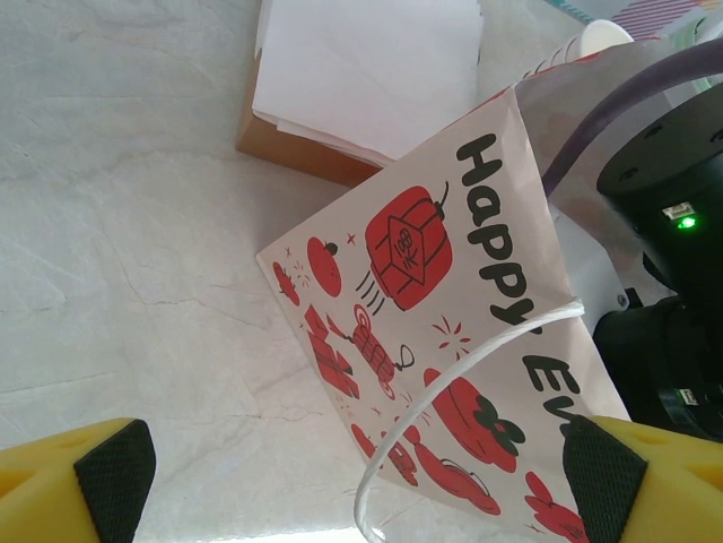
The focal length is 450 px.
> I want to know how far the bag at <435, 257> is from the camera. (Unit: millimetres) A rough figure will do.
about 181 millimetres
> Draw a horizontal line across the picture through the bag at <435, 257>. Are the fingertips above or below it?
below
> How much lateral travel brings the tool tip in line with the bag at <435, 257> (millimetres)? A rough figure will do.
32 millimetres to the right
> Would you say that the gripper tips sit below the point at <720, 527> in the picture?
no
